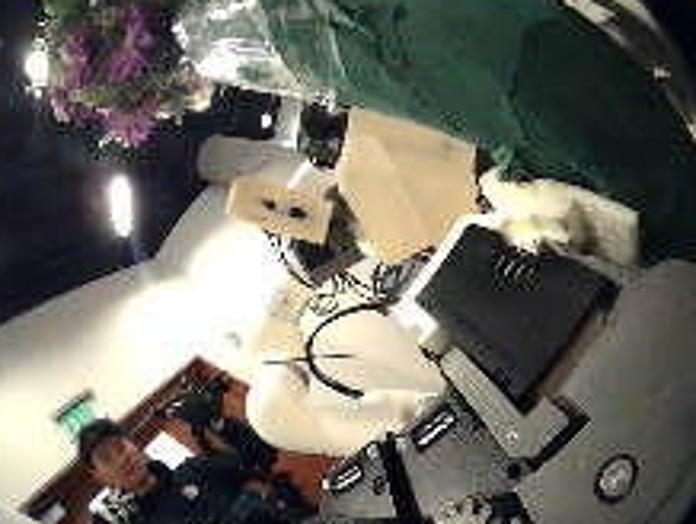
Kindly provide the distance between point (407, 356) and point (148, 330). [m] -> 2.26
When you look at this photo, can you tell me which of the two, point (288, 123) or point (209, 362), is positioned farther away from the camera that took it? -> point (288, 123)
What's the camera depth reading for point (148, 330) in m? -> 1.50
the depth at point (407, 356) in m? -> 2.08
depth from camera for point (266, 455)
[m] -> 0.48
